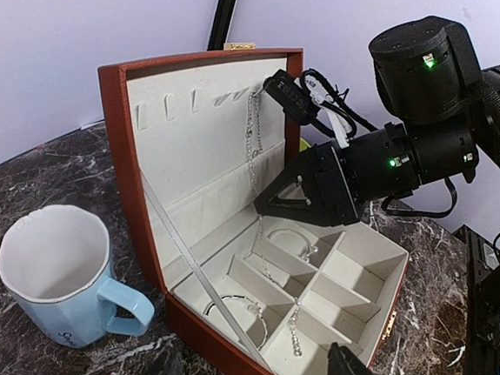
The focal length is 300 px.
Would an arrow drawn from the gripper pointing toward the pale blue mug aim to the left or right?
left
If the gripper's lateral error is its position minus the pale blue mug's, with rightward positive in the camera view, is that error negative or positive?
positive
